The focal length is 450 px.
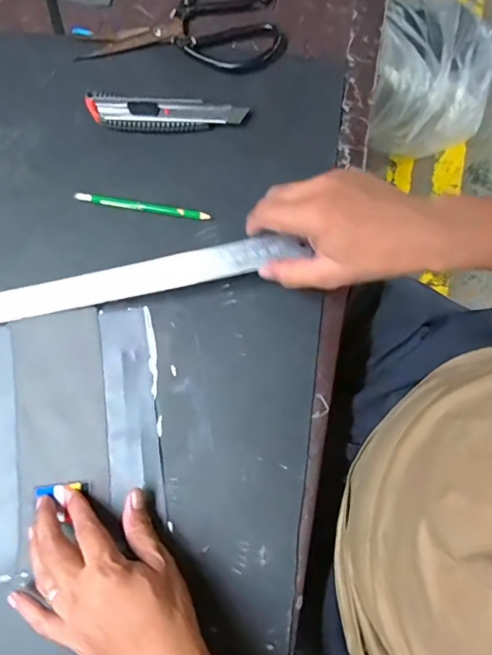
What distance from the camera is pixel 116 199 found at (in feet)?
1.461

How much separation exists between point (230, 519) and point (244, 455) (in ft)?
0.180

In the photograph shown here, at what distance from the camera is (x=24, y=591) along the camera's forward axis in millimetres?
367

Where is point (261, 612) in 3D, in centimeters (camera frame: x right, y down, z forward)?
(1.3, 23.8, 37.2)

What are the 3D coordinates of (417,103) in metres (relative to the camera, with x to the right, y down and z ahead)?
(0.440, -0.576, 1.146)

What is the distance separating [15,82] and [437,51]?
1.098 meters

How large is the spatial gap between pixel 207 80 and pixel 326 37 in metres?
0.139

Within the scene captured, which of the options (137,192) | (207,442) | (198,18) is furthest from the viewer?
(198,18)

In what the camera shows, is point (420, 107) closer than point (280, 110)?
No

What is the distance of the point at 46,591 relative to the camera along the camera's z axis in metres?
0.336

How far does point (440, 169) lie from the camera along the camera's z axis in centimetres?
127.4

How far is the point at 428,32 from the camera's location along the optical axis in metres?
1.183

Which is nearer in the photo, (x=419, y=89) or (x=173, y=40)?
(x=173, y=40)

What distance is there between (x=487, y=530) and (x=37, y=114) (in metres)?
0.543

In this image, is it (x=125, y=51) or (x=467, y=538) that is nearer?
(x=467, y=538)

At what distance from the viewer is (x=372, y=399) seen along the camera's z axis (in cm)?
46.0

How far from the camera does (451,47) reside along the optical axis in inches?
45.02

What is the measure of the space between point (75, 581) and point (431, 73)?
1.322 m

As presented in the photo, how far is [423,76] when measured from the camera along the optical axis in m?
1.146

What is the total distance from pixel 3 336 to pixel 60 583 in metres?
0.224

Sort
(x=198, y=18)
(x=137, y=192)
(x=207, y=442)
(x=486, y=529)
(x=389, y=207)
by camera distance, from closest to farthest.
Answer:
(x=486, y=529) < (x=389, y=207) < (x=207, y=442) < (x=137, y=192) < (x=198, y=18)

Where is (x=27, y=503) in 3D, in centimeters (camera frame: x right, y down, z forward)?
(-19.0, 15.4, 38.9)

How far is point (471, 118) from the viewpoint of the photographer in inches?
47.72
